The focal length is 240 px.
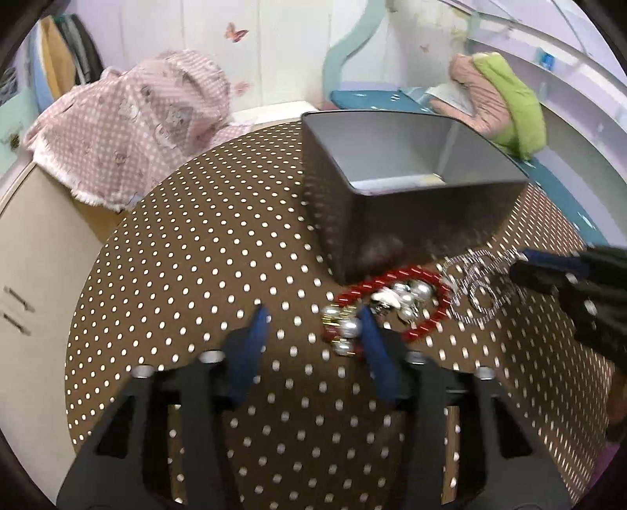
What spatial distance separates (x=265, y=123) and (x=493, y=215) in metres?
1.140

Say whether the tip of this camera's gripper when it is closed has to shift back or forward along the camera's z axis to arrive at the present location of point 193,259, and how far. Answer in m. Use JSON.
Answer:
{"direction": "forward", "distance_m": 0.020}

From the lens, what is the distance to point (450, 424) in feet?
0.281

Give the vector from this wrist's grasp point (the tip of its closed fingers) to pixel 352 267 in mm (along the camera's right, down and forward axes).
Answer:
(20, -27, -7)

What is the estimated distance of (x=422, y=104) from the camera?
1.186 metres

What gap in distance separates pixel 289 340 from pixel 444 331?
89mm

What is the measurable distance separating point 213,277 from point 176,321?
37 mm

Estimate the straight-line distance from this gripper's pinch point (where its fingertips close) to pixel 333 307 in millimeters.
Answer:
12

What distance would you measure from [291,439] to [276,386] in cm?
2.9

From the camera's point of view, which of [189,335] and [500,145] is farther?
[500,145]

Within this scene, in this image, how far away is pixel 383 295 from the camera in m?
0.129

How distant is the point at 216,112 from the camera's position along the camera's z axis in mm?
858

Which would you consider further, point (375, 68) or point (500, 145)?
point (375, 68)

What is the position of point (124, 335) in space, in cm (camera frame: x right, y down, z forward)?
(-12.2, 5.3, 11.2)

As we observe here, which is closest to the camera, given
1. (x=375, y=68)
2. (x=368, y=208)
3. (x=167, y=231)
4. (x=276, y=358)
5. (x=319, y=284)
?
(x=368, y=208)

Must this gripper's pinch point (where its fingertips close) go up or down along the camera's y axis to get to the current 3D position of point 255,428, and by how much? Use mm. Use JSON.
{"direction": "down", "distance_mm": 49}

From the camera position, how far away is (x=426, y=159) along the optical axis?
7.59 inches

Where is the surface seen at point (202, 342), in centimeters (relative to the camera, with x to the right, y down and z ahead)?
(-6.1, 4.9, 11.6)

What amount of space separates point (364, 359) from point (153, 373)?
3.79 inches

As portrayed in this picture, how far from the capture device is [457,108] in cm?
95.9

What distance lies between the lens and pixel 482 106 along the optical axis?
0.810m

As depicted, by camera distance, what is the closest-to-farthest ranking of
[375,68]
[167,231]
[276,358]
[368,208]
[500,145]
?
[368,208], [276,358], [167,231], [500,145], [375,68]

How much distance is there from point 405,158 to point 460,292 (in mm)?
121

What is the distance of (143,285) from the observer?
0.445 ft

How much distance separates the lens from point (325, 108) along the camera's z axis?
4.244 ft

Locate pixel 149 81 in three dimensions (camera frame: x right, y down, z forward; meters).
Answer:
(-0.474, -0.493, 0.433)

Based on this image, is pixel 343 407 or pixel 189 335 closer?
pixel 343 407
